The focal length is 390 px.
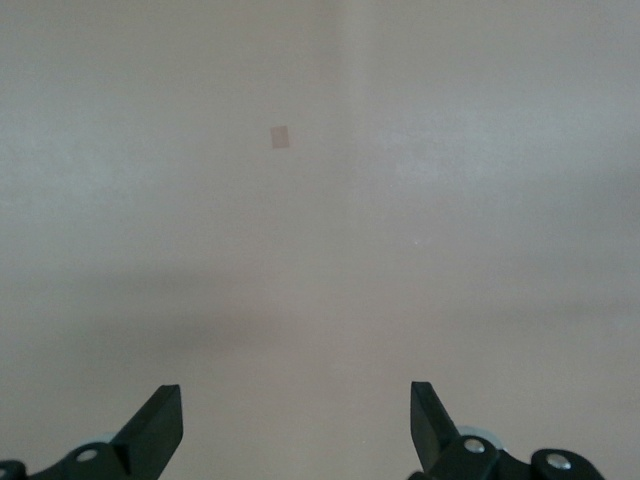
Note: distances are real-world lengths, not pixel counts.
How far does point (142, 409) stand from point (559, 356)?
638 mm

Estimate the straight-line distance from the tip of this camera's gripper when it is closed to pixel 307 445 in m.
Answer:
0.498

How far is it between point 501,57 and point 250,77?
0.350 metres

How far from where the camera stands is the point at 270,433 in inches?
23.28

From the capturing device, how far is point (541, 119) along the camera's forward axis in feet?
1.799

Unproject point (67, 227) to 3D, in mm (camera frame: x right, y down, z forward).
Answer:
(-363, -24, 546)

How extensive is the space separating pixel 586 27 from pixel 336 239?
0.456 m

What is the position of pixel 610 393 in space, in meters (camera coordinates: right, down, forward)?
(0.448, 0.233, 0.600)

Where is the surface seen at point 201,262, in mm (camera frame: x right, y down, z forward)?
(-175, 26, 558)

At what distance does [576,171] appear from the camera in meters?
0.558

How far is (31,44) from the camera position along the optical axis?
0.516 m

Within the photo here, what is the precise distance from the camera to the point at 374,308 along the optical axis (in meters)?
0.573

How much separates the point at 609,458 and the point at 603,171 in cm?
45.2

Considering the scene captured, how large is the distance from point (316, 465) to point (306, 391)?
0.406 feet

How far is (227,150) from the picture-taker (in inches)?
21.30

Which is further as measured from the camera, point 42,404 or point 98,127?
point 42,404

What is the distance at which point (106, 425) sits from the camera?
581mm

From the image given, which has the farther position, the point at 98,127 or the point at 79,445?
the point at 79,445

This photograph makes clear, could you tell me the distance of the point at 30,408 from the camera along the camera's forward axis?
574 millimetres

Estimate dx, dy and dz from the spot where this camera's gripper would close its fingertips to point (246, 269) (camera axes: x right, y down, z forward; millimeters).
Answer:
(-100, -26, 397)

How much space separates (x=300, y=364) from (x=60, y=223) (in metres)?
0.400

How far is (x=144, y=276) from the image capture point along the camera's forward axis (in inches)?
21.96

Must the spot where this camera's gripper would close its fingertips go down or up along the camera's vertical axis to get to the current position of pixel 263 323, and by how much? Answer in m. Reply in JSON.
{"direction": "down", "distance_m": 0.054}

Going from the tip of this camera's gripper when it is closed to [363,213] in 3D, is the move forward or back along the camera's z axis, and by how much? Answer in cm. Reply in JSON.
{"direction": "forward", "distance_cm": 39.2}
